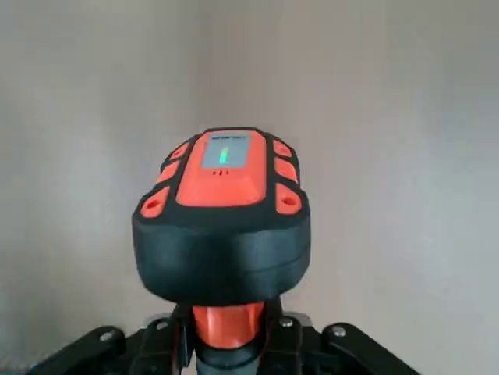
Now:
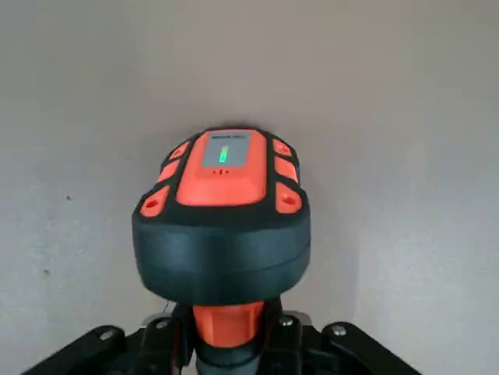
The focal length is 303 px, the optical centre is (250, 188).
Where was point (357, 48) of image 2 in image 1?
[358, 81]
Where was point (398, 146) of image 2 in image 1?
[381, 129]
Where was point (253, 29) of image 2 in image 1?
[304, 75]
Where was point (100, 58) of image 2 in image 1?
[227, 96]
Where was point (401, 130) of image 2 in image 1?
[383, 121]
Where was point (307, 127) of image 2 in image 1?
[333, 123]
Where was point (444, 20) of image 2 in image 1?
[403, 63]
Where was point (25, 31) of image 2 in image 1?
[190, 86]
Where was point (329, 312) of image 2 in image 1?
[349, 217]
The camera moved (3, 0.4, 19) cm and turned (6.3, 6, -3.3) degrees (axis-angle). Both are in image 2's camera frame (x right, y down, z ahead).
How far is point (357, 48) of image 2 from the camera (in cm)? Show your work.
Same point in image 1: (358, 81)
Lens distortion: small
Corrected for the turn = (358, 81) rotated by (-6.3, -6, 3.3) degrees = (325, 125)
Parallax in y = 125 - 48 = 77 px
Pixels from centre = 125 - 188 = -63 px
Depth = (focal length * move down - pixels from centre * move ahead) / parallax = (303 * 0.4 - (-63) * 19) / 77 = (121.2 - (-1197)) / 77 = 1318.2 / 77 = 17.1 cm
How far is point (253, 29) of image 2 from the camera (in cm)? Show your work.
Same point in image 1: (304, 75)
Lens distortion: small
Corrected for the turn = (304, 75) rotated by (-6.3, -6, 3.3) degrees = (276, 115)
Parallax in y = 115 - 29 = 86 px
Pixels from centre = 115 - 188 = -73 px
Depth = (focal length * move down - pixels from centre * move ahead) / parallax = (303 * 0.4 - (-73) * 19) / 86 = (121.2 - (-1387)) / 86 = 1508.2 / 86 = 17.5 cm
